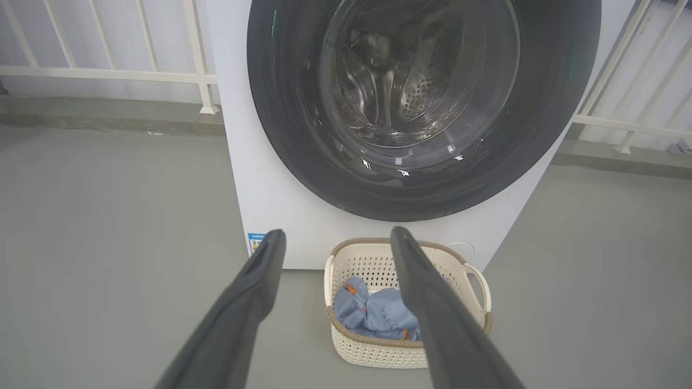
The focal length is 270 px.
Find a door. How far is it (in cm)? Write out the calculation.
Position in the image: (551, 108)
Edges: (256, 111), (574, 111)
Apparent size = 574 − 256 = 318 px
Actual size ≈ 45.1 cm
Distance = focal length × actual size ÷ apparent size = 270 × 45.1 ÷ 318 = 38.3 cm
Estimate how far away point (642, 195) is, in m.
1.124
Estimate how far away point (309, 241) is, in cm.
55.4
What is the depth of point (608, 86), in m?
1.190
